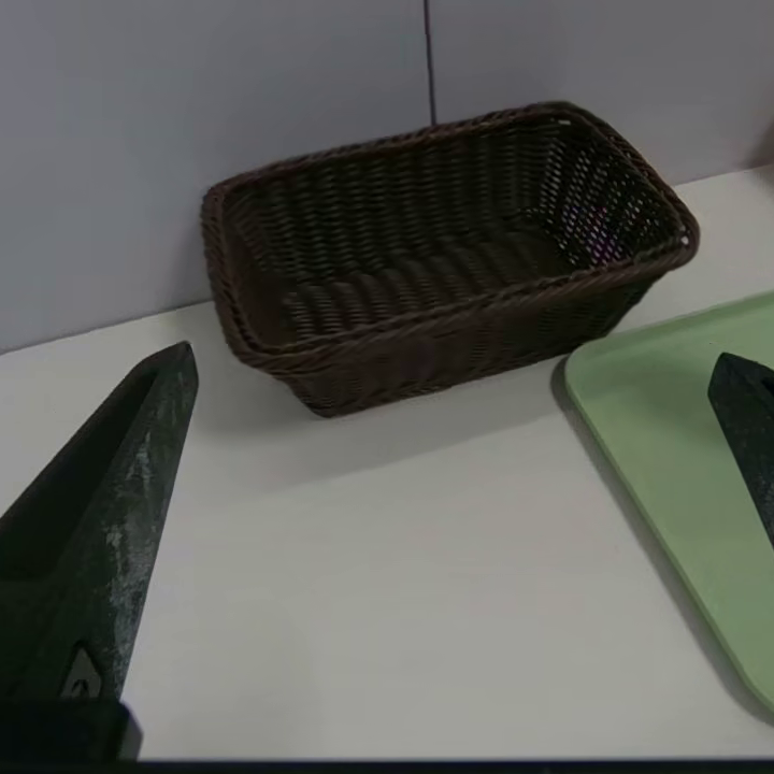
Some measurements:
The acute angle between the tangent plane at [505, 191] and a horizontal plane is 80 degrees.
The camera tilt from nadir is 43 degrees.
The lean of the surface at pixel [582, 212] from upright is 18 degrees.
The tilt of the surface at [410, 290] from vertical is 89 degrees.
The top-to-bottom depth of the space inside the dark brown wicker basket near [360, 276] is 3.7 inches.
